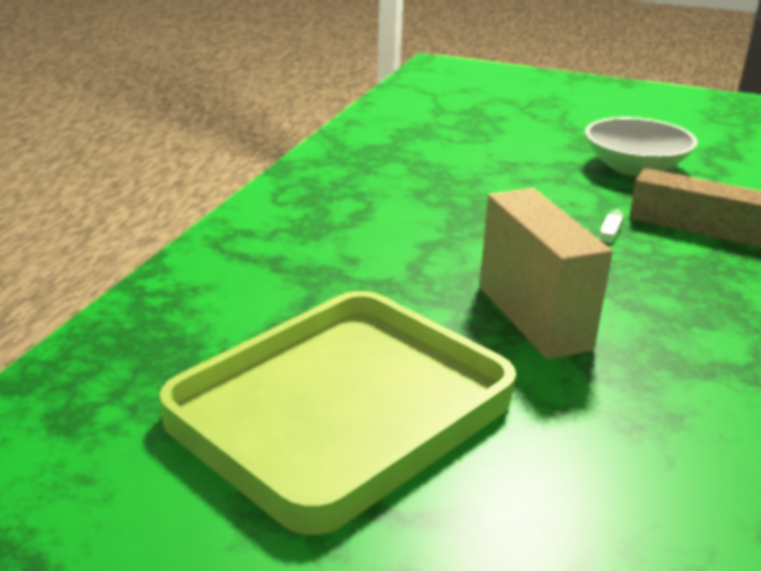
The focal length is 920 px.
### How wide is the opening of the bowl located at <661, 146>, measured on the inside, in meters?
about 0.112 meters

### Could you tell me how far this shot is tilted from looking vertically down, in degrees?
about 60°

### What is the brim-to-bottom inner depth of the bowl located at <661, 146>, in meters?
about 0.035 meters

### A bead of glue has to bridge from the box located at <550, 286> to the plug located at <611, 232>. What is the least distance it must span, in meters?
about 0.116 meters

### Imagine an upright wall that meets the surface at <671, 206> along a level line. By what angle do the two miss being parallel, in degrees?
about 0°

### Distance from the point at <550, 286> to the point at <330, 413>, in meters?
about 0.195 meters

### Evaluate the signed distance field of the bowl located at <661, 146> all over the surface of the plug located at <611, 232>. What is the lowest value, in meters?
about 0.092 meters

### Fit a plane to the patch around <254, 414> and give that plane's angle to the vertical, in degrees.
about 90°

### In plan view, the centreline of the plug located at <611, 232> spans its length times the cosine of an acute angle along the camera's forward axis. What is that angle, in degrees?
about 22°

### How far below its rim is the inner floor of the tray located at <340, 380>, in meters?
about 0.017 meters

